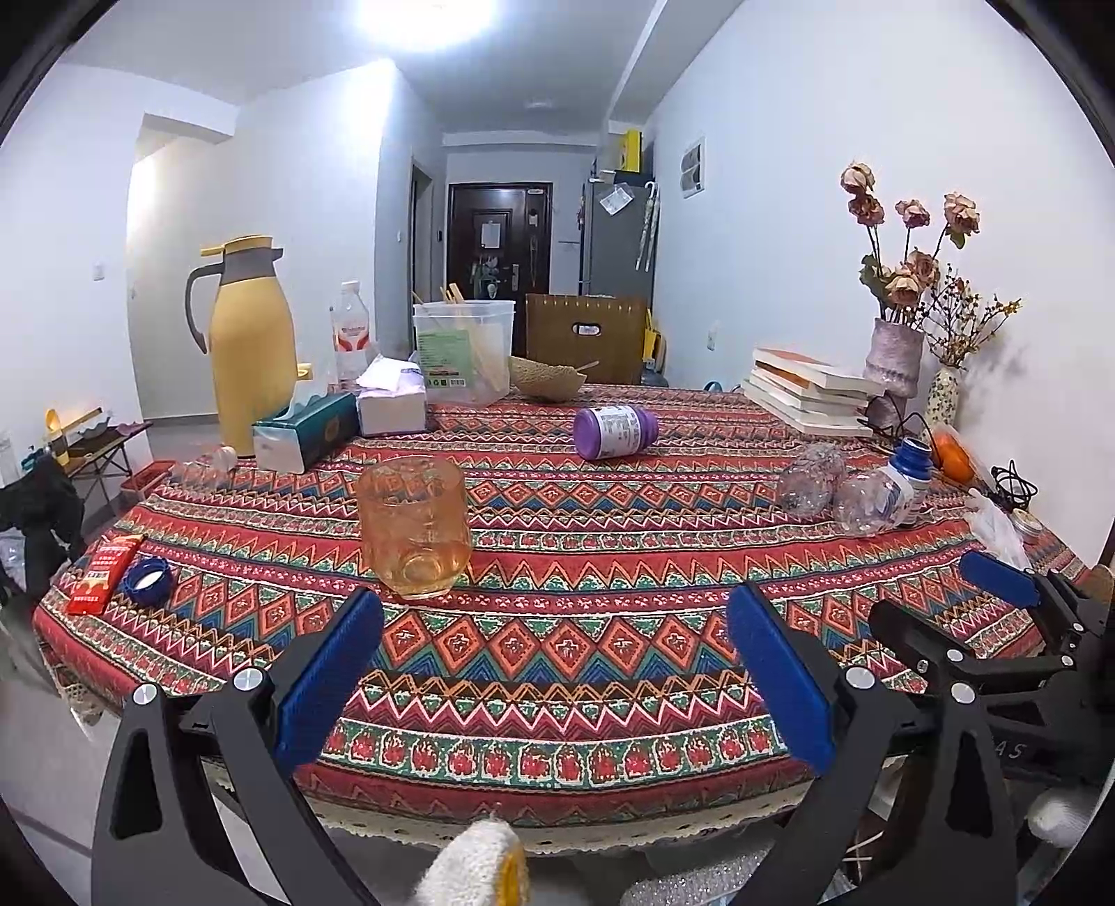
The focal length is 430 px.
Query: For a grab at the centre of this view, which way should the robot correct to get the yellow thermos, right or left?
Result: left
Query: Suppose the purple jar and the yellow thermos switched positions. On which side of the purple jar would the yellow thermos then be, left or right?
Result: right
